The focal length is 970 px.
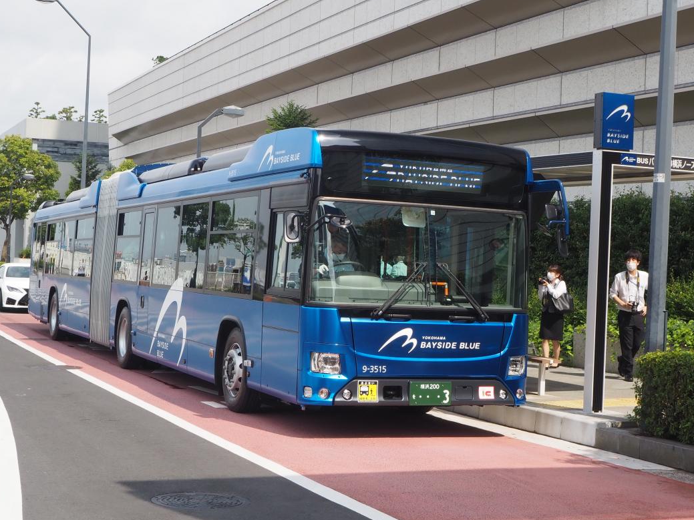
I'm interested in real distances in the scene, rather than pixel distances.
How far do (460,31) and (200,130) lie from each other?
902 centimetres

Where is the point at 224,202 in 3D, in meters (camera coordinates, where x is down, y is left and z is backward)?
(-0.72, 1.53, -12.13)

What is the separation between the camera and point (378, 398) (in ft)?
31.4

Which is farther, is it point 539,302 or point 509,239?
point 539,302

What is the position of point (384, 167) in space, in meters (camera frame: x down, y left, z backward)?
(-0.93, -0.38, -9.82)

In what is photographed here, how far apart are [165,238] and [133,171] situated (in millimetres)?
3154

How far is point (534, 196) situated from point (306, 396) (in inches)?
131

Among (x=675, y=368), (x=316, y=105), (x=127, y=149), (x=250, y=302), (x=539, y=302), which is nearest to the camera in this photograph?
(x=675, y=368)

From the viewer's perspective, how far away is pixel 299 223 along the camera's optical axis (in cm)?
967

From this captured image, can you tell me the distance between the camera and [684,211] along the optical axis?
17.8m

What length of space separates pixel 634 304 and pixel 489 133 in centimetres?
1608

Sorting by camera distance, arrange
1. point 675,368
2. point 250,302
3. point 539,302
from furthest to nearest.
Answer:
point 539,302 > point 250,302 > point 675,368

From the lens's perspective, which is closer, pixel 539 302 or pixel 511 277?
pixel 511 277

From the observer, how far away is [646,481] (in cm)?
814

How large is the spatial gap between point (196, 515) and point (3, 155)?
6511 centimetres

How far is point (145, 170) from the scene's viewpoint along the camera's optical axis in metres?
16.8

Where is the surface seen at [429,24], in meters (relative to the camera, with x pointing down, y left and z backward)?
(-7.63, -2.66, -31.25)

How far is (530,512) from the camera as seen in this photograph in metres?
6.83

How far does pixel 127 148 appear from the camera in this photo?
66.6 metres

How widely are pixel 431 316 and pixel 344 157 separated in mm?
1814

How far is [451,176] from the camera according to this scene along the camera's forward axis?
396 inches

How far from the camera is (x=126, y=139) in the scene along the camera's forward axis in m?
66.8

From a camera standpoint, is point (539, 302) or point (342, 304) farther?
point (539, 302)
